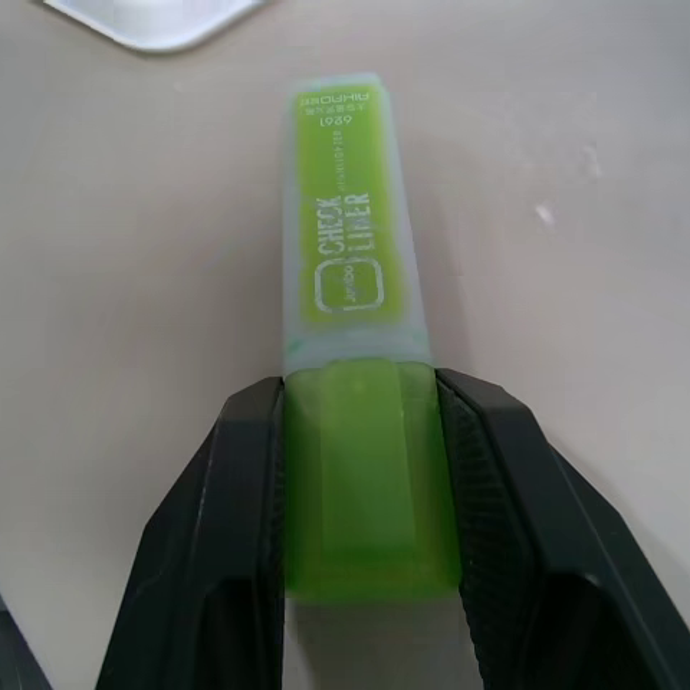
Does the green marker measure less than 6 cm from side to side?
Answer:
yes
